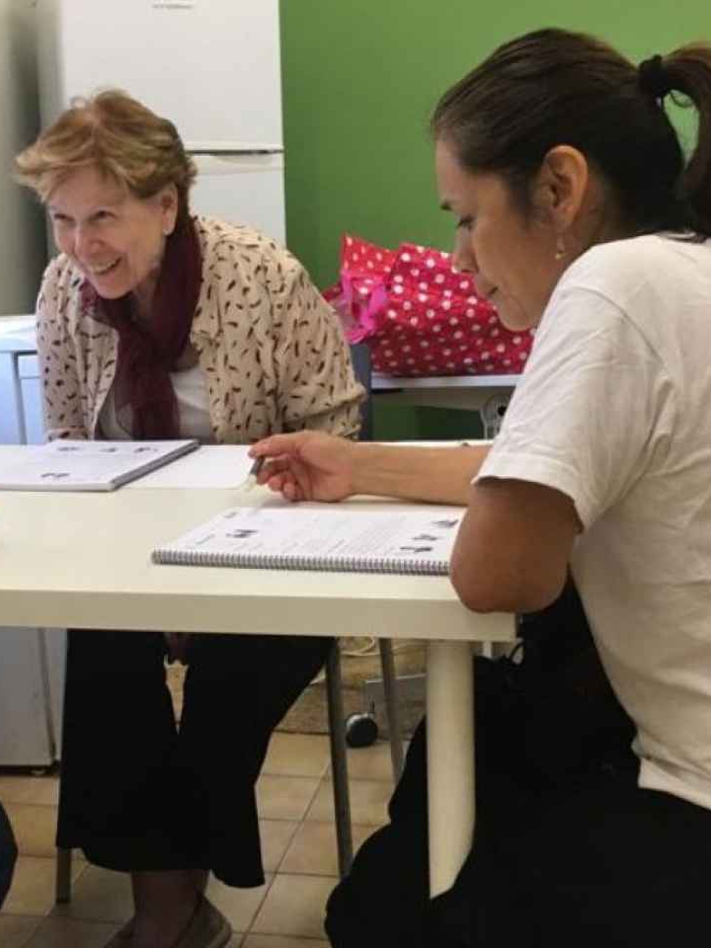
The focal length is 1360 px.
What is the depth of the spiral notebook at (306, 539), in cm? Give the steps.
Endpoints: (156, 549), (450, 559)
Actual size: about 24.6 cm
Apparent size = sqrt((450 - 156)^2 + (559 - 549)^2) = 294 px
Distance = focal length * actual size / apparent size = 1360 * 24.6 / 294 = 113.8 cm
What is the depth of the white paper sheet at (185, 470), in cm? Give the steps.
Endpoints: (126, 486), (254, 485)
Actual size: about 14.9 cm
Apparent size = sqrt((254 - 126)^2 + (486 - 485)^2) = 128 px
Distance = focal length * actual size / apparent size = 1360 * 14.9 / 128 = 158.3 cm
